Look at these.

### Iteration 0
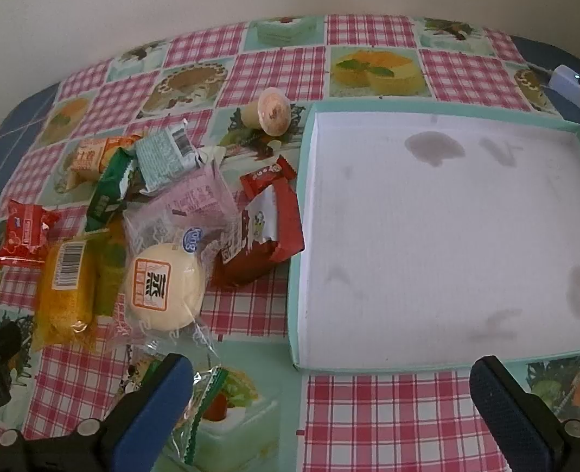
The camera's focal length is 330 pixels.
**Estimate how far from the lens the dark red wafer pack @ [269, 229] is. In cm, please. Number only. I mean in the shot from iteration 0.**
19.2


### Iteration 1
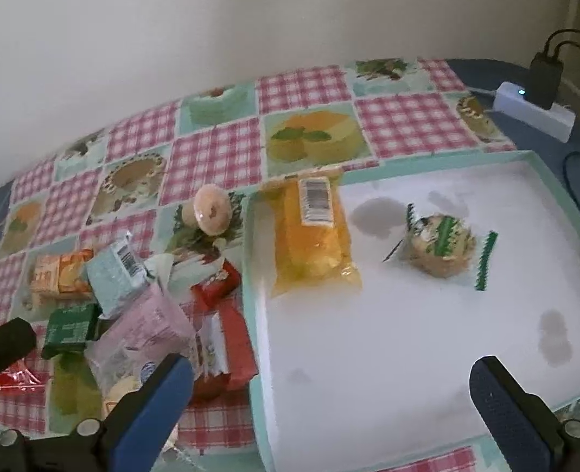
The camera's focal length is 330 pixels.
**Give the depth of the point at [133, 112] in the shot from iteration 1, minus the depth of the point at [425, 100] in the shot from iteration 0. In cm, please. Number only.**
18.6

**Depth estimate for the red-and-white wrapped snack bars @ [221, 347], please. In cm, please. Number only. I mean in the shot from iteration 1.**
18.7

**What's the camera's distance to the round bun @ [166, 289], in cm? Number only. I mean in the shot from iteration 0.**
18.8

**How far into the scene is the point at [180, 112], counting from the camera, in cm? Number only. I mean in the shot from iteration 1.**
45.4

